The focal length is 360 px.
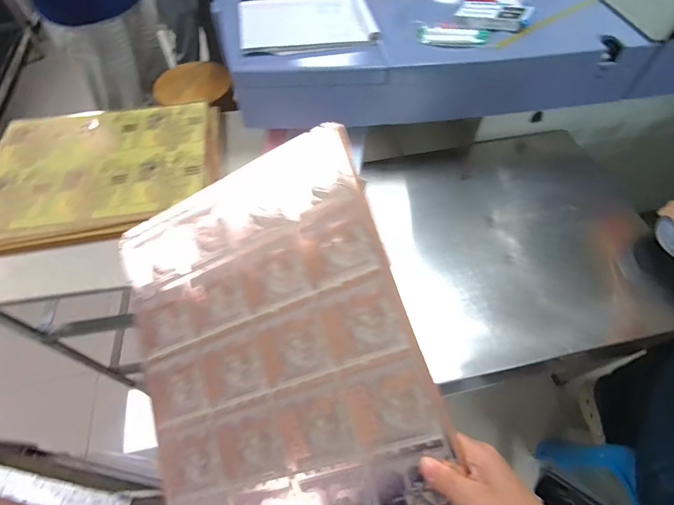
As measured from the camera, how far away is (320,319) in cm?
39.8

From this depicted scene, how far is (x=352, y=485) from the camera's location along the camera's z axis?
1.216 ft

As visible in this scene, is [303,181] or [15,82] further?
[15,82]

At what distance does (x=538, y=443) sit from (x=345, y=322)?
1.174 m

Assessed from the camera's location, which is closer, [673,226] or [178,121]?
[673,226]

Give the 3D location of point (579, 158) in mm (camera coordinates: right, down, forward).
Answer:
(754, -296, 1124)

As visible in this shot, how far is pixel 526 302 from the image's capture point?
758mm

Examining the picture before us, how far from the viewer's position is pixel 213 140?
0.902m

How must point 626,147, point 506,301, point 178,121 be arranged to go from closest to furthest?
point 506,301 < point 178,121 < point 626,147

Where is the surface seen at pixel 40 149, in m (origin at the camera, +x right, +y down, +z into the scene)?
(-0.717, -0.251, 0.857)

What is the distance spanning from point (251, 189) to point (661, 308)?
0.929 m

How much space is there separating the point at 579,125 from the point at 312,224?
971 mm

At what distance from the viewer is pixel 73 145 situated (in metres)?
0.877

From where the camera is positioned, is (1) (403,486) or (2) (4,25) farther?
(2) (4,25)

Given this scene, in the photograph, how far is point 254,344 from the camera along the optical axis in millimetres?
425

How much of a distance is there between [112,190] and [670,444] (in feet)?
4.070

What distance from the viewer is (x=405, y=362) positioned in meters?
0.364

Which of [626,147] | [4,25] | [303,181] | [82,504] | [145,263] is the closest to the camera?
[303,181]

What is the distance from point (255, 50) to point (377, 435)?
0.762 m

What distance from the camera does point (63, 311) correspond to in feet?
2.988

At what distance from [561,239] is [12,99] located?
8.736ft

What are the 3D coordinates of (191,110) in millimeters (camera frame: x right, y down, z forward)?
(-385, -380, 941)

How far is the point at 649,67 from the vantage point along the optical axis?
832 millimetres
